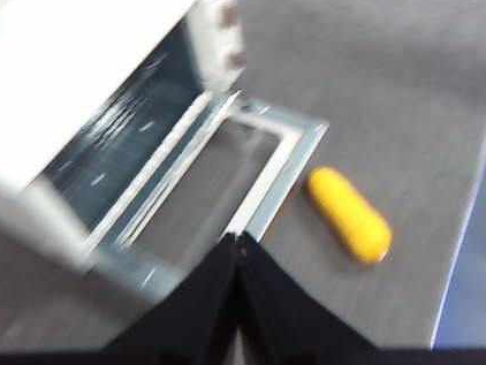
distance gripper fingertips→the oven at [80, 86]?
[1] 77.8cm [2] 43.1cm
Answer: 2
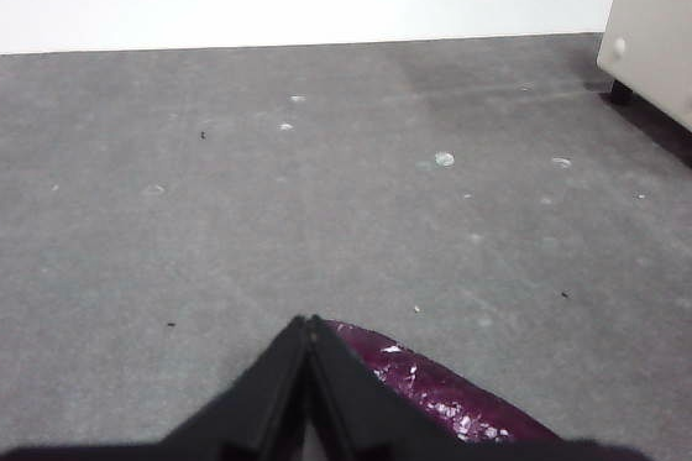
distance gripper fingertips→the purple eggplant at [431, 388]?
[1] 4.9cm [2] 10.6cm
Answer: 2
